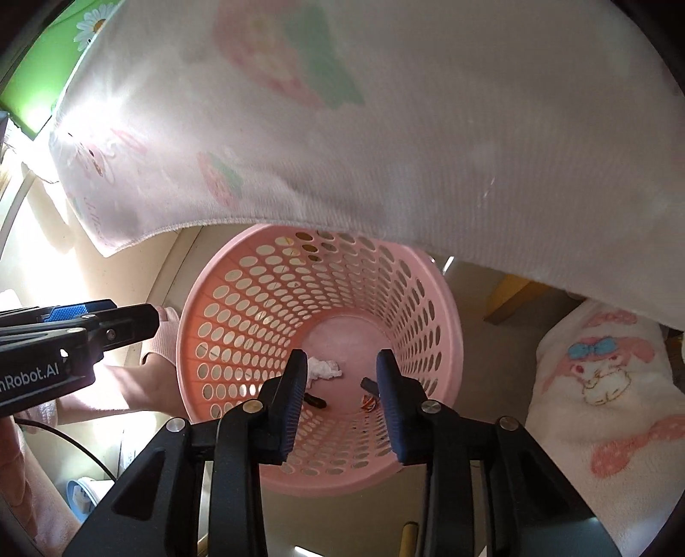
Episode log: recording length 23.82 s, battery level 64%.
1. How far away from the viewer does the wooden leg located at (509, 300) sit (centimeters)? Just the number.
28.5
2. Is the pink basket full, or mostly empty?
Mostly empty
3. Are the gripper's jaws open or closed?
The gripper's jaws are open.
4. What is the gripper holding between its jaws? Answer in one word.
Nothing
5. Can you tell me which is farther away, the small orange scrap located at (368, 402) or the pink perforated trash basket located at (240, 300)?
small orange scrap
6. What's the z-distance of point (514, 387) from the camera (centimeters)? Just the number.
33.0
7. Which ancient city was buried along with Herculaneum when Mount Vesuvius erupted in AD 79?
The city of Pompeii was buried along with Herculaneum.
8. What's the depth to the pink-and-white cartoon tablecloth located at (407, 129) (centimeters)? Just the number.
4.4
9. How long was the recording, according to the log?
The recording was 23.82 s long.
